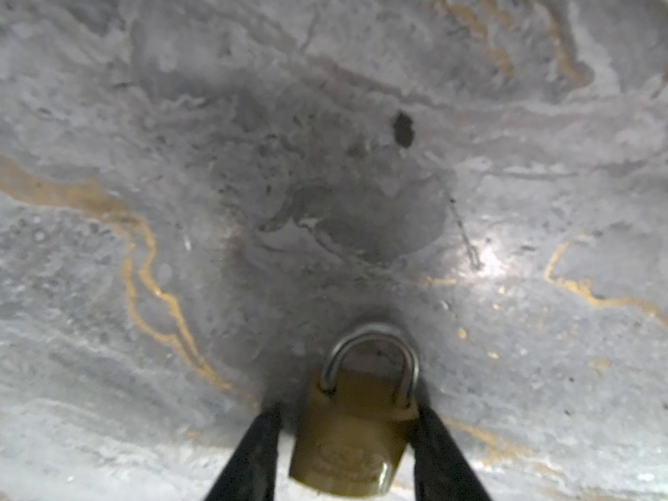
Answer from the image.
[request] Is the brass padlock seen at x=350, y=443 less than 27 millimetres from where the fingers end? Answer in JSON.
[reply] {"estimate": true}
